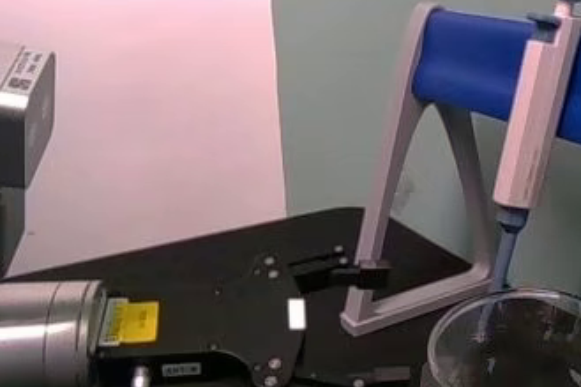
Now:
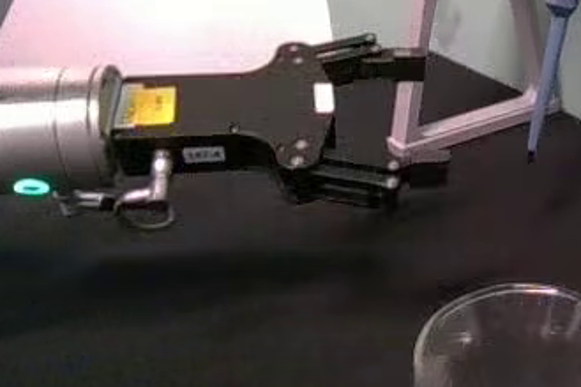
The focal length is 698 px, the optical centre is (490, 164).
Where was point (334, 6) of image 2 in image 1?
[290, 157]
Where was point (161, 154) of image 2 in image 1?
[141, 371]
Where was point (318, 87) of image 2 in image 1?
[292, 303]
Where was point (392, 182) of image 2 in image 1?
out of view
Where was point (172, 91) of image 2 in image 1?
[155, 306]
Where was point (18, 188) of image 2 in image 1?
out of view
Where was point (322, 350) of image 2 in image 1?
out of view
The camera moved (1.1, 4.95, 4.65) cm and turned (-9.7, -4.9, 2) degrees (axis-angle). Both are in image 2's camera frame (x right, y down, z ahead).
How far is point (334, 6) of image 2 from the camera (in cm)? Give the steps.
In image 1: (290, 157)
Lens distortion: small
Corrected for the turn = (290, 157) rotated by (9.7, 4.9, -2) degrees = (349, 45)
Disparity in y = 45 - 6 = 39 px
Pixels from centre = 45 - 164 = -119 px
Depth = (focal length * move down - pixels from centre * move ahead) / disparity = (698 * 4.95 - (-119) * 4.65) / 39 = (3455.1 - (-553.35)) / 39 = 4008.45 / 39 = 102.8 cm
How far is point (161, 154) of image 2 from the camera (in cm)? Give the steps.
In image 1: (141, 371)
Lens distortion: small
Corrected for the turn = (141, 371) rotated by (9.7, 4.9, -2) degrees = (228, 252)
Disparity in y = 252 - 154 = 98 px
Pixels from centre = 252 - 164 = 88 px
Depth = (focal length * move down - pixels from centre * move ahead) / disparity = (698 * 4.95 - 88 * 4.65) / 98 = (3455.1 - 409.2) / 98 = 3045.9 / 98 = 31.1 cm
